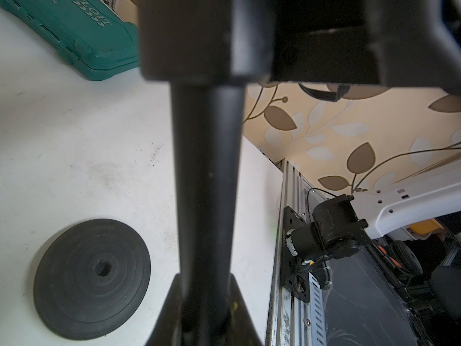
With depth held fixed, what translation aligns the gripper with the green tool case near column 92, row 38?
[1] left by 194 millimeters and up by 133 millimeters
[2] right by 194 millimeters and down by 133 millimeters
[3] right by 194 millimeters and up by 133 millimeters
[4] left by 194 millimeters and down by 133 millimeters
[1]
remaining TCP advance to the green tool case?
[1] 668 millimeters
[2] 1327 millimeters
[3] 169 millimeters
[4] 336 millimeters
[4]
